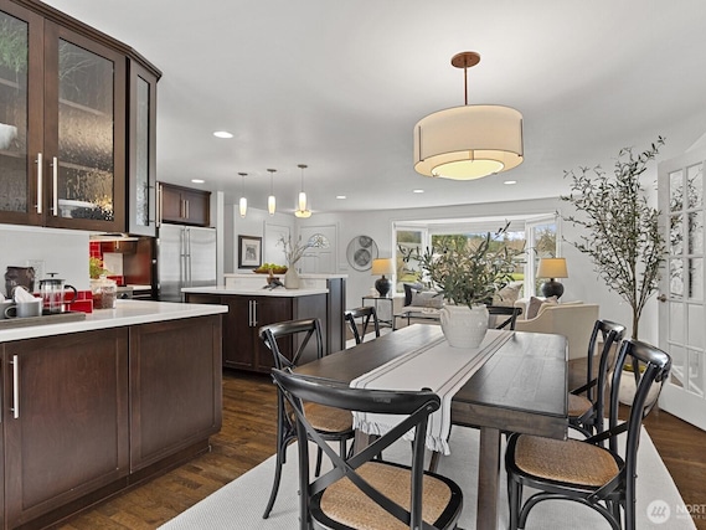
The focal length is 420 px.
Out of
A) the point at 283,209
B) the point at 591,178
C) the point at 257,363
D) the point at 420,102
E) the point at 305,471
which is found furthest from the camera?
the point at 283,209

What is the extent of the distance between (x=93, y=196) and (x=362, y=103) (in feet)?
5.91

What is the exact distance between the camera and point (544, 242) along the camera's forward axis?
24.8 feet

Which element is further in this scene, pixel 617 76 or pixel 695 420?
pixel 695 420

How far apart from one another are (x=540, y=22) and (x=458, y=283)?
1.29 meters

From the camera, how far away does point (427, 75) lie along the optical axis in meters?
2.52

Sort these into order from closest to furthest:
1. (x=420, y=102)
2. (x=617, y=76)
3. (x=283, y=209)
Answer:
(x=617, y=76) → (x=420, y=102) → (x=283, y=209)

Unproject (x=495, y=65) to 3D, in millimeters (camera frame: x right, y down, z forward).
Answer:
(825, -1154, 2385)

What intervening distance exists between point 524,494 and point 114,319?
2284mm

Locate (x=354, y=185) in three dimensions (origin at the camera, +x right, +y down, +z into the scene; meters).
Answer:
(0.02, -1.16, 6.09)

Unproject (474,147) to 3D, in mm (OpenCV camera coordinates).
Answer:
(600, -580, 2036)

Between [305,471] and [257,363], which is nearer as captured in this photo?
[305,471]

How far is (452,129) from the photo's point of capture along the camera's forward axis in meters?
2.08

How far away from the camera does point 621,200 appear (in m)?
3.65

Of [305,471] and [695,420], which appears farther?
[695,420]

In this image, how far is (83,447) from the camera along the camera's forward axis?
1992 mm

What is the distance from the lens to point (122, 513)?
6.66ft

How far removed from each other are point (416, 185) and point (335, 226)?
12.1 feet

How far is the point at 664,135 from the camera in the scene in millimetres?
3667

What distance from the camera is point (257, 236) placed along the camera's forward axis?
27.5ft

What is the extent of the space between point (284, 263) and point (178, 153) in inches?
201

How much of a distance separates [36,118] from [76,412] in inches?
54.9

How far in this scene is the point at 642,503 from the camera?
2.01 m
